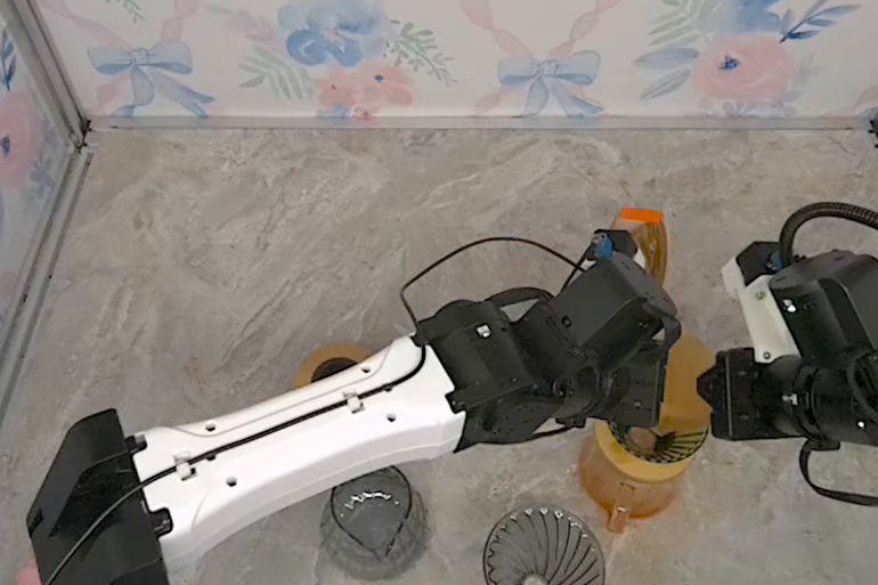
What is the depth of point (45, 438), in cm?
93.4
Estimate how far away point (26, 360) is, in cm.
101.2
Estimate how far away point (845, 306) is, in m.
0.52
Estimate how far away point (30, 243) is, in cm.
116.9
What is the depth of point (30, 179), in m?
1.18
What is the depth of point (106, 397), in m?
0.97
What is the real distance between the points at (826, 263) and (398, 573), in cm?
51.0
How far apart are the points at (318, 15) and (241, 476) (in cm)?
81.0
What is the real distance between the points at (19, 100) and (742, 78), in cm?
101.2
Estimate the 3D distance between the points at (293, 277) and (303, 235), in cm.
7.0
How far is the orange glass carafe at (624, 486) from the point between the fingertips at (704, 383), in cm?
16.4
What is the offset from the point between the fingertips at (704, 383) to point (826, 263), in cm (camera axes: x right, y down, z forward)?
2.6, -11.4, -17.2
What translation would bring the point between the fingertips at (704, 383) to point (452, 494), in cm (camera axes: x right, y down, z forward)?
-21.3, 15.1, 16.9
